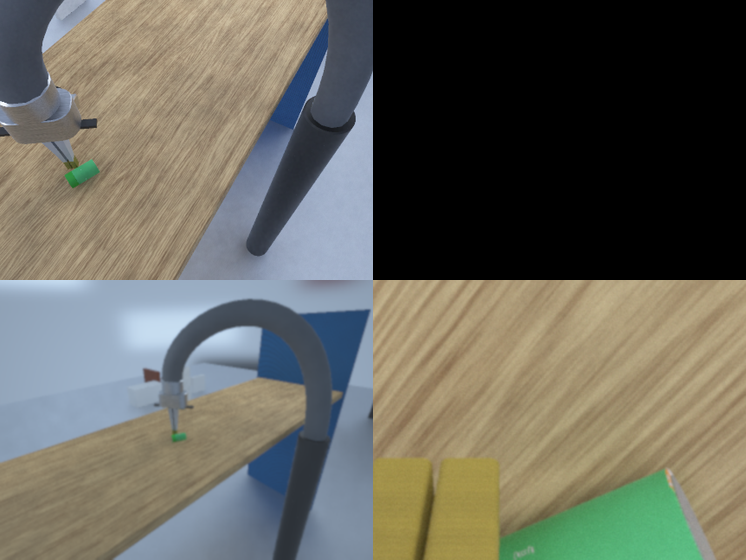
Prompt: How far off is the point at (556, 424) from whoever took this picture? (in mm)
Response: 95 mm

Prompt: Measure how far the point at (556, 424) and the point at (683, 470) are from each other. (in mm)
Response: 23 mm

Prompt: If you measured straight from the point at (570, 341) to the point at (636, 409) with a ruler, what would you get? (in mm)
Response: 16 mm

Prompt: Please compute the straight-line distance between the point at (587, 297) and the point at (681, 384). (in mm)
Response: 20 mm

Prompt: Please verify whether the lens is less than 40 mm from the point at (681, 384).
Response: No

